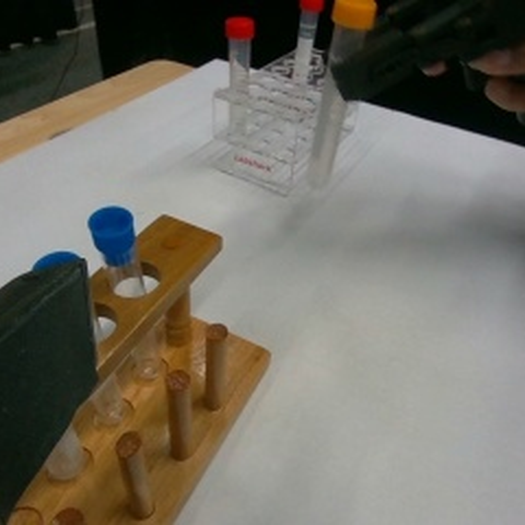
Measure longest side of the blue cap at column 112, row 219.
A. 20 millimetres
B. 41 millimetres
A
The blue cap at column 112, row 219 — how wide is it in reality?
14 millimetres.
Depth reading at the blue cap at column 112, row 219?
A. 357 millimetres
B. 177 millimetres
B
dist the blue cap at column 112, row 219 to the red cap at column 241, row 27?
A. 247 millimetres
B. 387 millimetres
A
